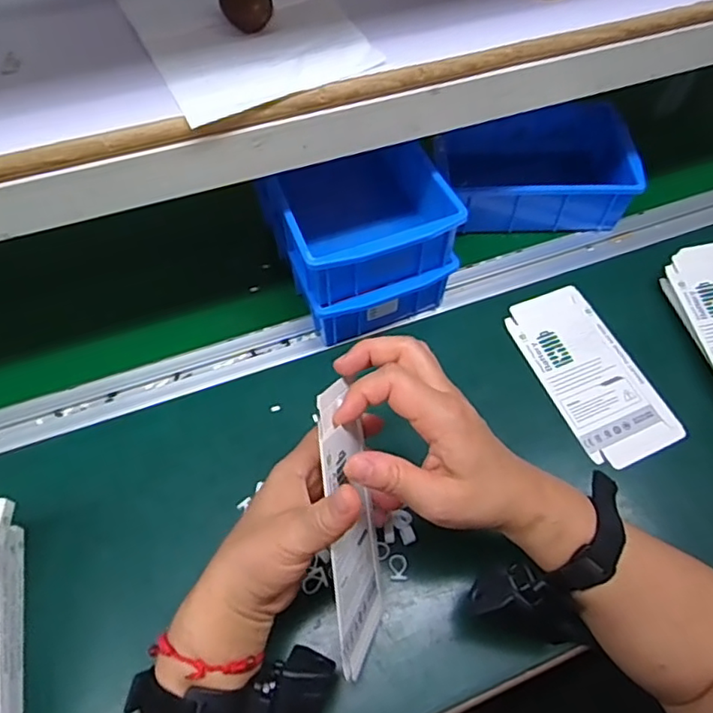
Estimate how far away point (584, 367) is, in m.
0.523
